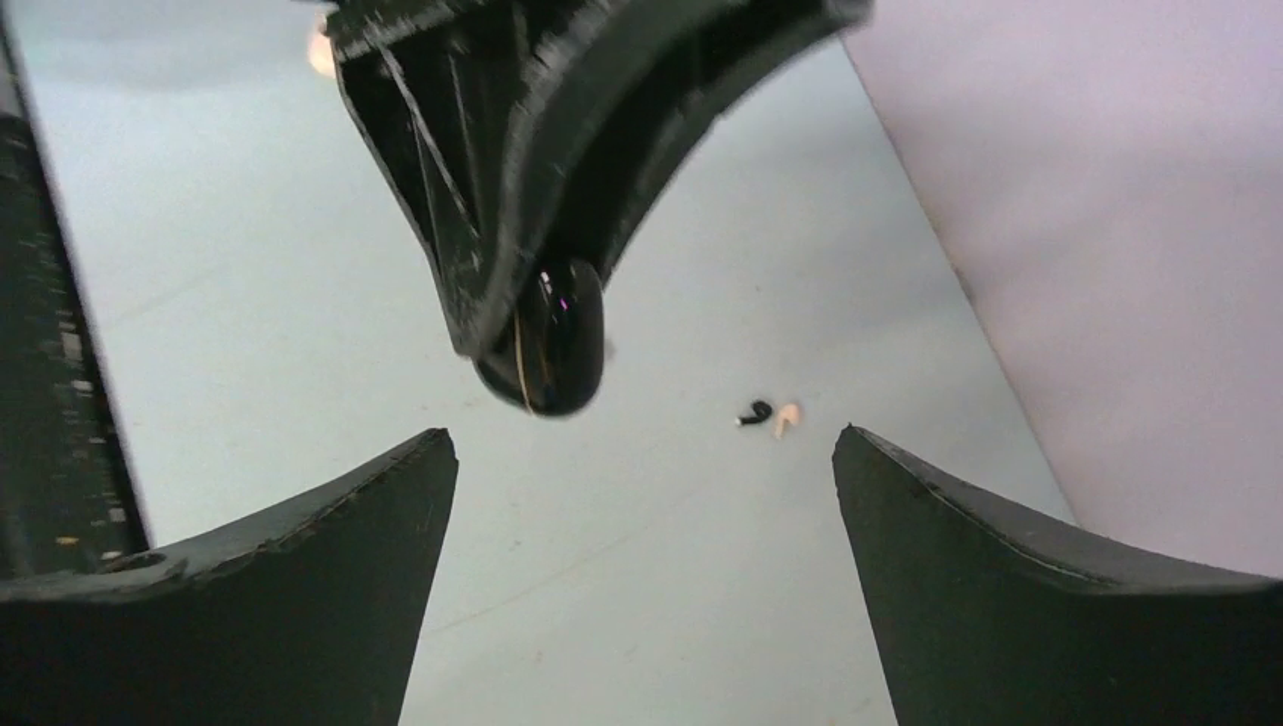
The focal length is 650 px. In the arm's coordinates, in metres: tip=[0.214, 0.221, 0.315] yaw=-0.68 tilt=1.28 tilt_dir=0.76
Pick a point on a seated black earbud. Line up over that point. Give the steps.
Seated black earbud: pixel (540, 369)
Going straight down, the gripper lands at: (453, 550)
Error right in the image ≈ -0.019 m (as if seen from straight overhead; perspective puts the point's pixel right of the landing spot)
Error up in the image ≈ 0.022 m
Image right, in the arm's axes = (cos(yaw), sin(yaw)) = (cos(-0.68), sin(-0.68)) = (0.778, -0.629)
Image up, in the arm's axes = (-sin(yaw), cos(yaw)) = (0.629, 0.778)
Move = error right × image right + error up × image up = -0.019 × (0.778, -0.629) + 0.022 × (0.629, 0.778) = (-0.001, 0.029) m
New position = tip + move = (0.214, 0.221) + (-0.001, 0.029) = (0.213, 0.250) m
Distance to move = √((-0.001)² + 0.029²) = 0.029 m
Lined up already (within 0.02 m)? 0.029 ≥ 0.02, so no
